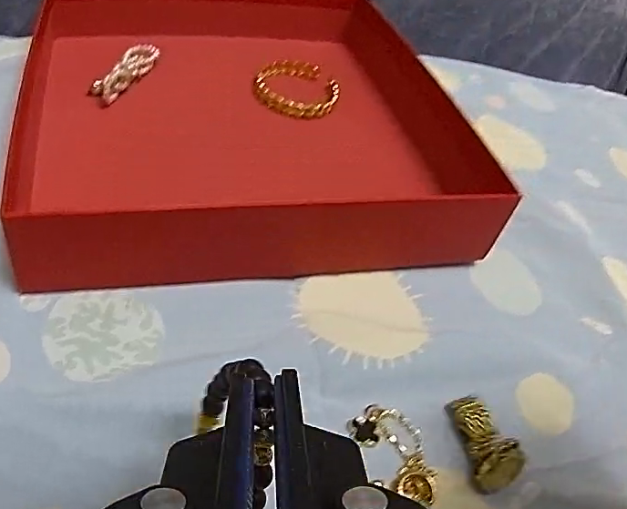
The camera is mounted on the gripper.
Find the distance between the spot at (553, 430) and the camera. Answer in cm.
24.3 cm
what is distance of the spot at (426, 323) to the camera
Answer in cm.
26.8 cm
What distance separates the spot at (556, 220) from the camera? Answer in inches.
13.5 in
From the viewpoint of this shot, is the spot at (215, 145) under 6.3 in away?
no
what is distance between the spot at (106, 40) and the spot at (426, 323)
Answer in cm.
29.4 cm
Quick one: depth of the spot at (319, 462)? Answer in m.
0.094 m
